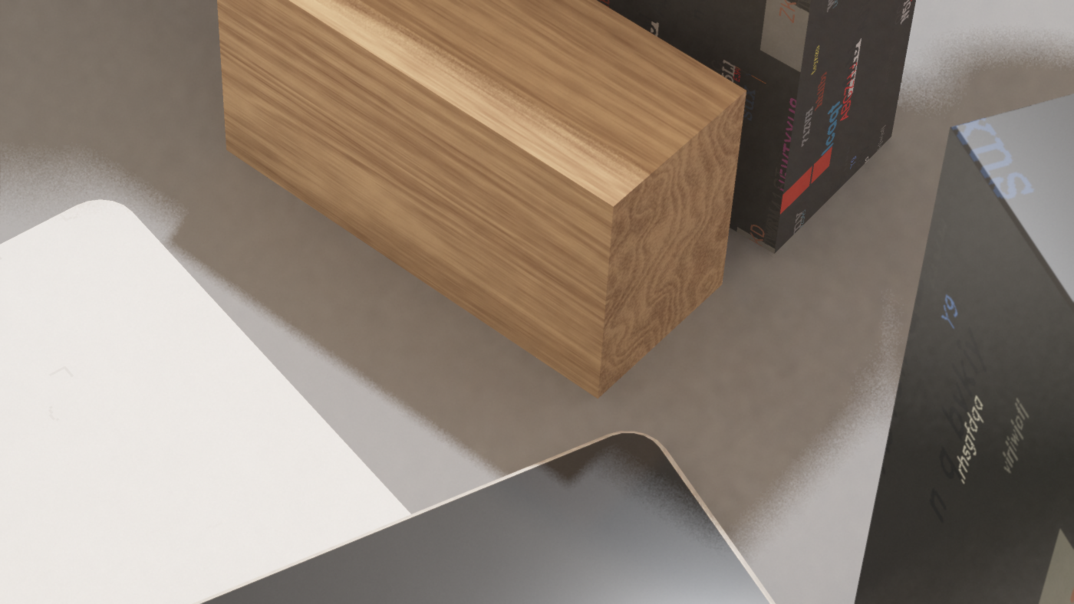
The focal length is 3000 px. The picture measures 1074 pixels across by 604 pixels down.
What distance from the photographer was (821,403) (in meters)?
0.786

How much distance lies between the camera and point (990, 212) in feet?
1.838

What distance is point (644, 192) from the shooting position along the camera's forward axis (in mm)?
738

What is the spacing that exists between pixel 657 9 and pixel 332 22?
8.7 centimetres

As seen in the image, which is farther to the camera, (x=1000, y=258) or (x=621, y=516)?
(x=621, y=516)

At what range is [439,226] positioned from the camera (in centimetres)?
78.6

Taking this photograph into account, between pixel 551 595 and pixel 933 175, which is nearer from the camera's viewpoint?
pixel 551 595

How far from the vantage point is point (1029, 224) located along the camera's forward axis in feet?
1.807

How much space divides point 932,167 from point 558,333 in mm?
132

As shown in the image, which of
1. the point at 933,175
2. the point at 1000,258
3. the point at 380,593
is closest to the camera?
the point at 1000,258

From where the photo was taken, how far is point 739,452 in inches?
30.48

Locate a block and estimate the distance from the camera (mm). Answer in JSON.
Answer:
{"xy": [500, 158], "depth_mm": 748}

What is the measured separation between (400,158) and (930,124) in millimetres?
166

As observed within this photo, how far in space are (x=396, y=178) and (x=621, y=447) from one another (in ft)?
0.307

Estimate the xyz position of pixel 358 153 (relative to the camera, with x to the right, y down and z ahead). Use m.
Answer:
(-0.047, -0.039, 0.792)

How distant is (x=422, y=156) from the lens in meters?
0.772

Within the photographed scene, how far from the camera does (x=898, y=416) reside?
24.82 inches

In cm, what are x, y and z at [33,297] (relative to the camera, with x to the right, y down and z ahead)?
(-13.4, -0.1, 80.0)
